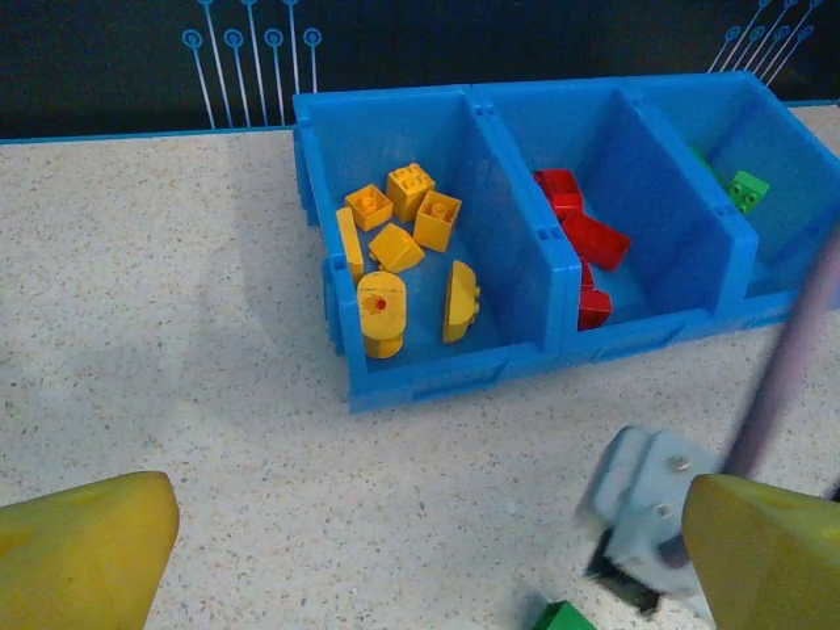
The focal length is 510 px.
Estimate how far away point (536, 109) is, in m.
0.465
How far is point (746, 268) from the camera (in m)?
0.388
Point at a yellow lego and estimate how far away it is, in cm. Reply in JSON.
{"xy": [383, 305], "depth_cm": 39.8}
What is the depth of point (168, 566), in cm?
31.5
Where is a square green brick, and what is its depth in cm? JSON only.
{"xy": [744, 189], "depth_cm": 48.7}
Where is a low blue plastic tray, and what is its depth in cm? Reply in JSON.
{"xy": [706, 269], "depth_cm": 40.3}
